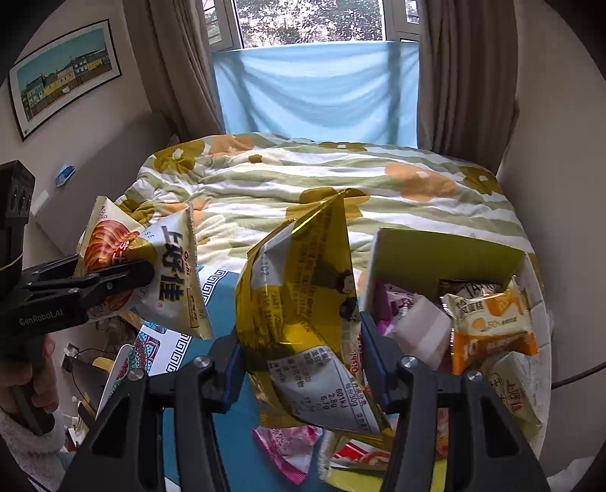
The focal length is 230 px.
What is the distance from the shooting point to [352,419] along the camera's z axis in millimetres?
73

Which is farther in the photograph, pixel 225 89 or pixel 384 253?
pixel 225 89

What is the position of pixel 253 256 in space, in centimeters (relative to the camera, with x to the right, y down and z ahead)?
(-2.0, 0.0, 9.4)

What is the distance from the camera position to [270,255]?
3.49 inches

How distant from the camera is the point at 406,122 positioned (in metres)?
1.04

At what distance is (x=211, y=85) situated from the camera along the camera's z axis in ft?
3.21

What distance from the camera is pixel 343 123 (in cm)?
115.8

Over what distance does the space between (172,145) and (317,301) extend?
155.8 centimetres

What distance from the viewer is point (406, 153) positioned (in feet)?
3.05

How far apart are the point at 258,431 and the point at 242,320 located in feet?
0.76

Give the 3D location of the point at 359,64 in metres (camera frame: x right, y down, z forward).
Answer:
(0.292, -0.984, 0.861)

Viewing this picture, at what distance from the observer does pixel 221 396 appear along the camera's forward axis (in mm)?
64

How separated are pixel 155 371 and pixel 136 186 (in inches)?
34.38

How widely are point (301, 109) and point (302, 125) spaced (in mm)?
108

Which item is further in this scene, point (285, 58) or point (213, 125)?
point (213, 125)

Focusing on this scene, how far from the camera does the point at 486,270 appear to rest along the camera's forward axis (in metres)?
0.26

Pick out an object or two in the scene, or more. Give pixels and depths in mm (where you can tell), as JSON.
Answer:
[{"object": "pale green pack", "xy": [515, 386]}, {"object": "orange pack", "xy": [492, 329]}, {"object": "open cardboard box", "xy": [436, 257], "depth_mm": 279}, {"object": "pink wrapper", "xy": [288, 447], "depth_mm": 188}, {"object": "gold snack bag", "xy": [299, 299], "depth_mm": 91}]

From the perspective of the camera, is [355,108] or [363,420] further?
[355,108]
